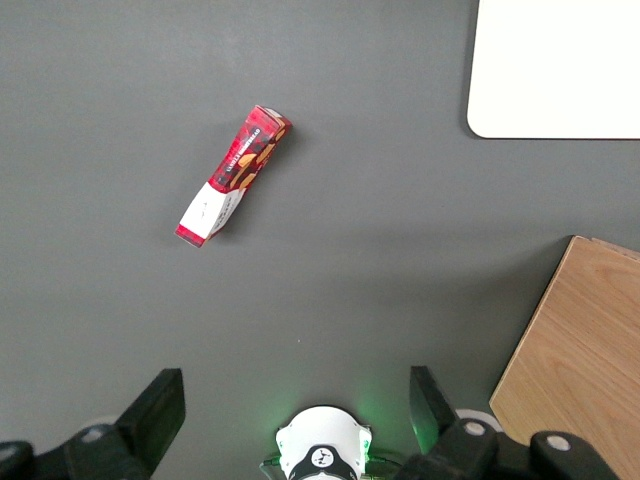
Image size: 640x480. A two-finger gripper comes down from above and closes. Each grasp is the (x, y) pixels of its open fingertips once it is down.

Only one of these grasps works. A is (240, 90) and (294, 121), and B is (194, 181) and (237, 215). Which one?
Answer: B

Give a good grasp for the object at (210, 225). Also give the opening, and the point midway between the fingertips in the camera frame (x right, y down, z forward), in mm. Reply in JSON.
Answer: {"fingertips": [[204, 166], [248, 194]], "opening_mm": 71, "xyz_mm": [-135, -91, 544]}

